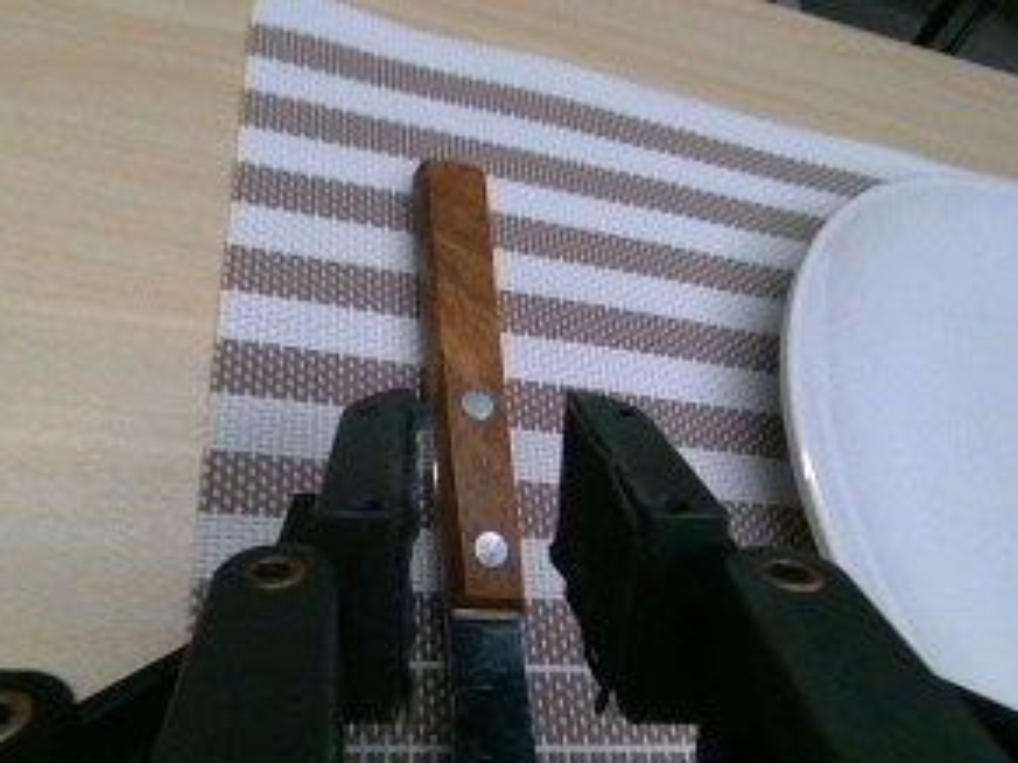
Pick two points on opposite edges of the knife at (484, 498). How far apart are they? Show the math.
True size ~ 1.2 cm
Endpoints: (437, 502), (514, 496)
Size in pixels = sqrt((514 - 437)**2 + (502 - 496)**2) = 77 px
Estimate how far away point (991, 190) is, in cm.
20.9
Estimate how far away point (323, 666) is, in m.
0.058
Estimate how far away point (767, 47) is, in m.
0.250
